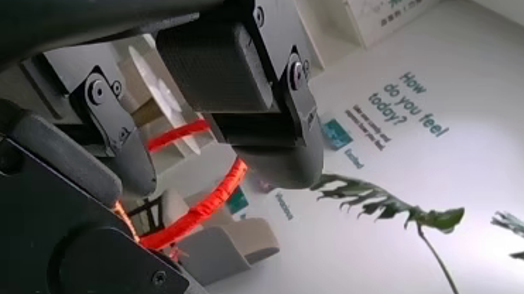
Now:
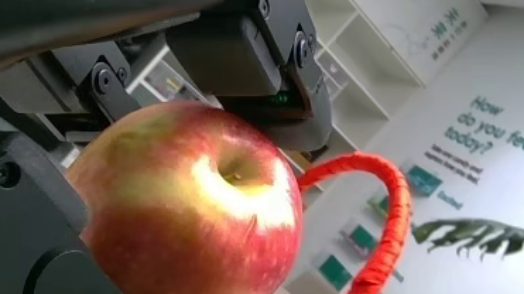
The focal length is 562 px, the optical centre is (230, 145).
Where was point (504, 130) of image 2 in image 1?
[420, 110]
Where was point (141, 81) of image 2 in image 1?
out of view
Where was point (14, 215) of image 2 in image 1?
on the gripper
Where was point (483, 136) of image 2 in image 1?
[401, 109]
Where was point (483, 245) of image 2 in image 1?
[364, 205]
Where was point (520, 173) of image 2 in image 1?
[421, 151]
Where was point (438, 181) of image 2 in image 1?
[349, 139]
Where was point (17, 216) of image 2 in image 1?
on the gripper
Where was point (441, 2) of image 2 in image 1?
out of view
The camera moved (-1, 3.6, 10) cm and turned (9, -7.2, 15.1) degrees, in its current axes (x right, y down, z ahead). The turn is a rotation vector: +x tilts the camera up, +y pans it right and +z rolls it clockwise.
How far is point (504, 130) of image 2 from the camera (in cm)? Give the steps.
Same point in image 1: (420, 110)
Lens distortion: small
With the camera's turn undone = (420, 110) rotated by (-9, 7.2, -15.1) degrees = (496, 138)
Shift in x = 496 - 504 = -8 px, too small to triangulate
Estimated depth ≈ 333.8 cm
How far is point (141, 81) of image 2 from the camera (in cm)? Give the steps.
Same point in image 1: out of view, so can't triangulate
Estimated depth ≈ 372.8 cm
